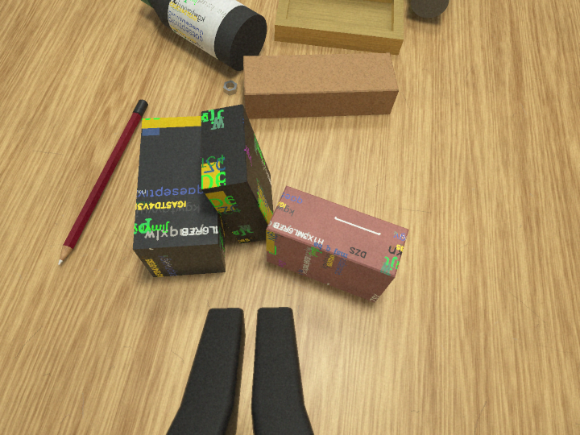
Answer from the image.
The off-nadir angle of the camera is 26°.
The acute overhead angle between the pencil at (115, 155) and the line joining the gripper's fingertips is 75°.
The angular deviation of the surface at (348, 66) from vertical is 90°.
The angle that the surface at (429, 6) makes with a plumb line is 0°.
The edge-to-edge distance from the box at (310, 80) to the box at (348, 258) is 8.6 centimetres.
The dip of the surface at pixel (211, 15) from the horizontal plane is 31°.
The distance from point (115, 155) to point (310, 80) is 14.5 centimetres.
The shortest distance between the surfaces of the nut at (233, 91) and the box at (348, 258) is 11.5 centimetres.
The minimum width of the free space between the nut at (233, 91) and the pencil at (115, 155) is 5.7 centimetres.
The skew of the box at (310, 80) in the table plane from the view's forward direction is 81°.
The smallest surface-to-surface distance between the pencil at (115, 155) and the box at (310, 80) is 7.2 centimetres.
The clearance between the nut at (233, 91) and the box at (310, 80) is 0.6 centimetres.
